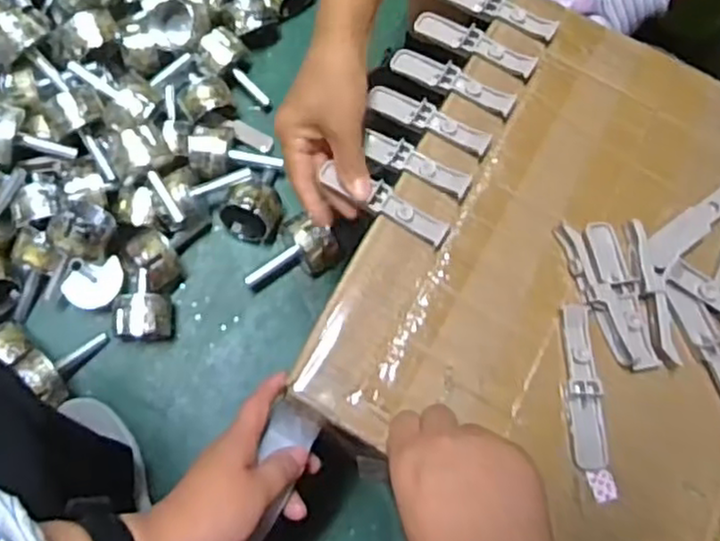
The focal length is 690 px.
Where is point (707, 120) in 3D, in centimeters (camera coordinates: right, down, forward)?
(26.1, -11.9, 54.9)

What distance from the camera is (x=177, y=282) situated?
778mm

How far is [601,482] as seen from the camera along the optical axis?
1.597 feet

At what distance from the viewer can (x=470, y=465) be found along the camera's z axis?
0.40m

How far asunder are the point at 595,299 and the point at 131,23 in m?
0.60

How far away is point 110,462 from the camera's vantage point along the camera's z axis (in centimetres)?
63.2

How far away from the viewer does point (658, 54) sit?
0.55 metres

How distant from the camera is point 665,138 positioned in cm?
55.0

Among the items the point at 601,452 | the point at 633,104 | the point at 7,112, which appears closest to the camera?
the point at 601,452

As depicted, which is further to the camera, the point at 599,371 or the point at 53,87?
the point at 53,87

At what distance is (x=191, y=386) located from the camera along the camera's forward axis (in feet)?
2.50

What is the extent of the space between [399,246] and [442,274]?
0.04 m

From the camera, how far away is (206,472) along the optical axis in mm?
430

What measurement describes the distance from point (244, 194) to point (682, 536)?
1.554ft

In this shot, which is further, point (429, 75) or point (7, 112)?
point (7, 112)

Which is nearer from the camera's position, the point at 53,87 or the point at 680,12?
the point at 53,87

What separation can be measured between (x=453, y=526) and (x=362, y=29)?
309 mm

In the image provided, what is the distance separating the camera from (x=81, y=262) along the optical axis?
669mm

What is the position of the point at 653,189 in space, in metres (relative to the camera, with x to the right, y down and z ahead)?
(0.213, -0.065, 0.537)

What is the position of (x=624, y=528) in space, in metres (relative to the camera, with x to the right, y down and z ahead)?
(0.159, 0.152, 0.486)

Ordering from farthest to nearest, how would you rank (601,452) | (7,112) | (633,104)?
1. (7,112)
2. (633,104)
3. (601,452)

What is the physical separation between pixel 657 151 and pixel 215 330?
0.47m

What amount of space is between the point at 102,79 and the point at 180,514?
1.696 ft
